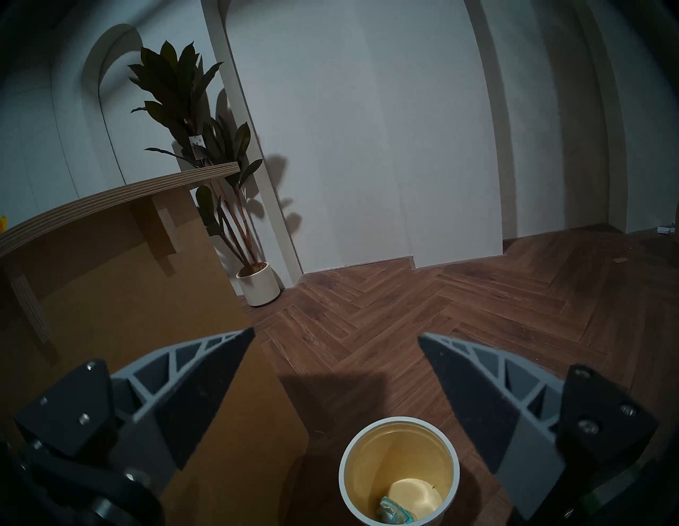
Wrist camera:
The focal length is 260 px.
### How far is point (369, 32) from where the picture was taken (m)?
1.059

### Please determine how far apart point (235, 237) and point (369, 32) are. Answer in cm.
129.5

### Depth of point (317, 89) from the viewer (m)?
1.377

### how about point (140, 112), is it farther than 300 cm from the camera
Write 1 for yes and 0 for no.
0

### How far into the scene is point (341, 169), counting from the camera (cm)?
154.0

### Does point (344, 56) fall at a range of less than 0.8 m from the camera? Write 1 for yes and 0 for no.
0

